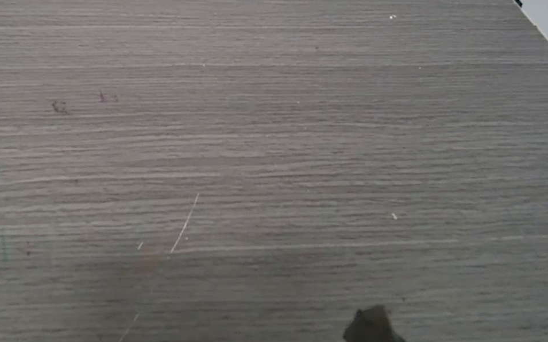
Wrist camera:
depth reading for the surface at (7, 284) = 0.134 m
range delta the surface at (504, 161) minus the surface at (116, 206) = 0.075 m
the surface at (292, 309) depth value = 0.165 m
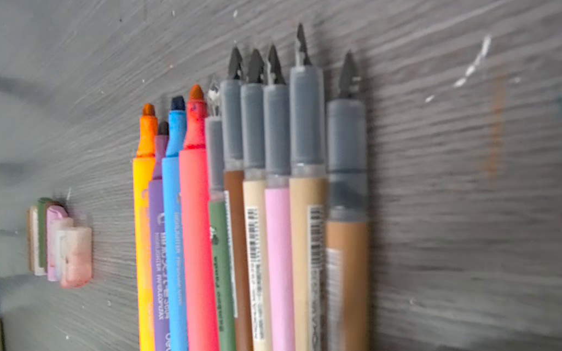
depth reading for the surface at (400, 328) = 0.094 m
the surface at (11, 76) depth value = 0.523 m
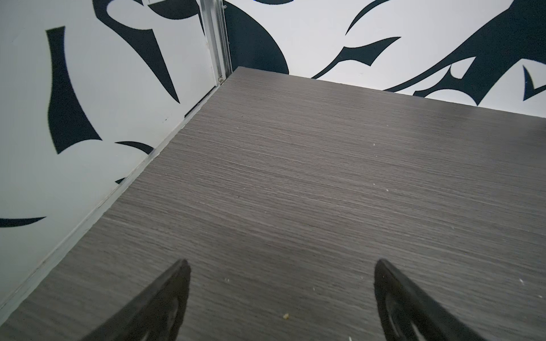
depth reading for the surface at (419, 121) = 0.318 m
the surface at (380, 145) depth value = 0.274 m
